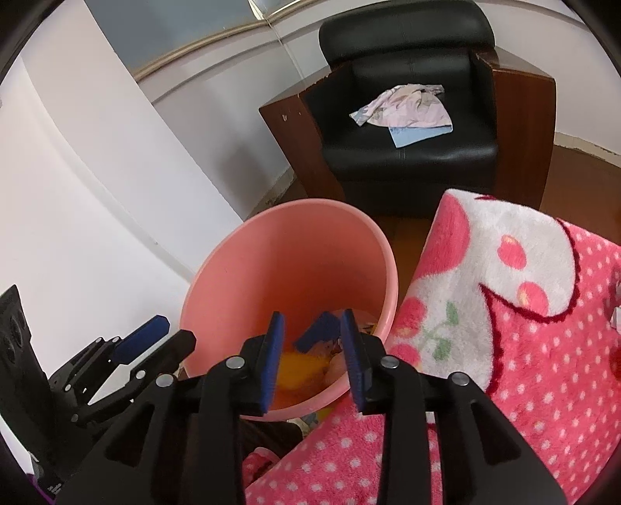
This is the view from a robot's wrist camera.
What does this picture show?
It shows a gripper's view of a room with a pink bin partly filled with items, a pink polka-dot blanket, and a black armchair with cloth on the seat.

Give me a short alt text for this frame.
Black gripper jaws in front of a pink bin, with a pink dotted blanket and a black armchair nearby.

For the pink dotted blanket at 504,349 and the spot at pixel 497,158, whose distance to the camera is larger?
The spot at pixel 497,158.

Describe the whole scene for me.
A wrist or hand-held camera looks past black gripper jaws with blue tips at a pink bin holding a few items, including something dark blue and something yellow. A fuzzy pink blanket with white dots covers the right side. Behind them, a black armchair with brown wooden sides stands by a white wall with a crumpled light-coloured cloth on its seat.

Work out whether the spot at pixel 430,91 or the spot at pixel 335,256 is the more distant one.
The spot at pixel 430,91.

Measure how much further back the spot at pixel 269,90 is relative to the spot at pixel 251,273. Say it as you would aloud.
Seventy-seven centimetres.

